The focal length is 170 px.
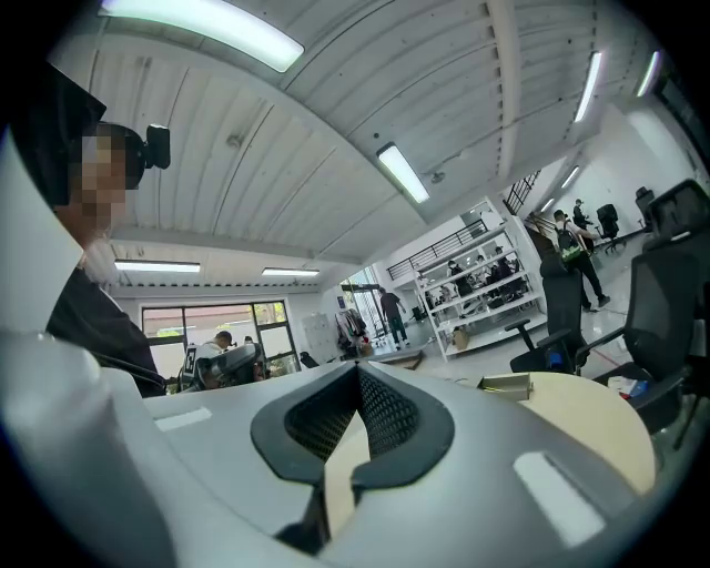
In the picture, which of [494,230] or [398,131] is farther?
[494,230]

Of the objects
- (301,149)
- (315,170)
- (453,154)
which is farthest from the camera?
(453,154)

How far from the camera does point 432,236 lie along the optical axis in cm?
796.9

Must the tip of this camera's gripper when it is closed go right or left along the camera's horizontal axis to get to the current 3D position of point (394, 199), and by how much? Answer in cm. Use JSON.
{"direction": "right", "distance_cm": 63.0}

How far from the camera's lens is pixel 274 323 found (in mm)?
4273

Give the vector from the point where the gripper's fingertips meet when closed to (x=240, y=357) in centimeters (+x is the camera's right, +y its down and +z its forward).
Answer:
(-18.5, 7.4, 12.5)

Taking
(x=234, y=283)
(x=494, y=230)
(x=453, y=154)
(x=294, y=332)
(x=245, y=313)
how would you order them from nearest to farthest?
(x=453, y=154)
(x=494, y=230)
(x=234, y=283)
(x=245, y=313)
(x=294, y=332)

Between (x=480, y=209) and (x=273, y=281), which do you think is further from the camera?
(x=480, y=209)

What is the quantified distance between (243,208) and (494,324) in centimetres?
467.9

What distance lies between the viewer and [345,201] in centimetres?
226.5

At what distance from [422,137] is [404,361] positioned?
3.906 meters

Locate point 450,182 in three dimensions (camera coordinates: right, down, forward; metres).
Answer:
(1.650, -1.721, 2.449)

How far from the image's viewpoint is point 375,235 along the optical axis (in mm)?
3527

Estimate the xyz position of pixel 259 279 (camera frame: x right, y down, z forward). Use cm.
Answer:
(-228.6, -5.4, 363.9)

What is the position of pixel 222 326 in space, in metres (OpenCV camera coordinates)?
(-3.169, 1.079, 3.301)

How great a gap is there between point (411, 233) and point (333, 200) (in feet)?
7.279

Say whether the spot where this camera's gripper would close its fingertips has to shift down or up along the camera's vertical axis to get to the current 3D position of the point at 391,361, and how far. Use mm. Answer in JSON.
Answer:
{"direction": "down", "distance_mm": 1784}

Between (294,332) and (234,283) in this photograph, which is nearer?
(234,283)

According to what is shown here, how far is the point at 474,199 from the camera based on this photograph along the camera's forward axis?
2.814 metres

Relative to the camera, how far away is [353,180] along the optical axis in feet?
6.311

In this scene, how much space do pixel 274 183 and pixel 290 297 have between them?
3.620 metres

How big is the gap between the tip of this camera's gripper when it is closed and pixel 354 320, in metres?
5.704

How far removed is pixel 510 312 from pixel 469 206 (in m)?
2.451

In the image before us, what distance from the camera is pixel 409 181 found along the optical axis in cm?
171.3

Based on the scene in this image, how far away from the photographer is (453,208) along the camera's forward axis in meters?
3.100

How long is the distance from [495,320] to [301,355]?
4423 millimetres

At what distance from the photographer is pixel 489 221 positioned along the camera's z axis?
634.7 cm
